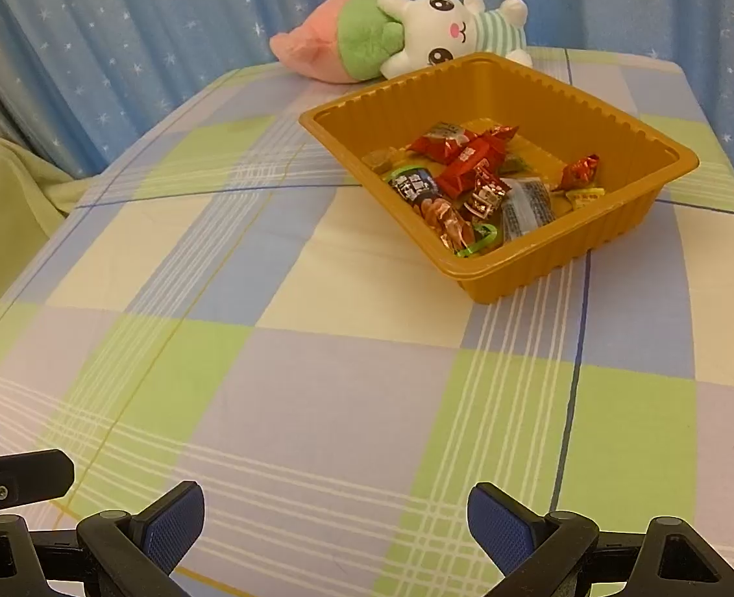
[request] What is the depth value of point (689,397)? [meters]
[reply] Point (689,397) lies at roughly 0.229 meters from the camera.
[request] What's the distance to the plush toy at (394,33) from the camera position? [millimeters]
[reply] The camera sees the plush toy at (394,33) at a depth of 553 millimeters.
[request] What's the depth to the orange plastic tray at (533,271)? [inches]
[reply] Along the camera's viewing axis, the orange plastic tray at (533,271) is 11.7 inches out.
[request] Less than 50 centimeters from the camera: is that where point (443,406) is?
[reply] yes
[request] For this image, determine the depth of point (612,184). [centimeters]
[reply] Relative to the camera, point (612,184) sits at a depth of 35.0 centimeters.
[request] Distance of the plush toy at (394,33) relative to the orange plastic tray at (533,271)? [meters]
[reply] The estimated distance from the plush toy at (394,33) to the orange plastic tray at (533,271) is 0.415 meters.
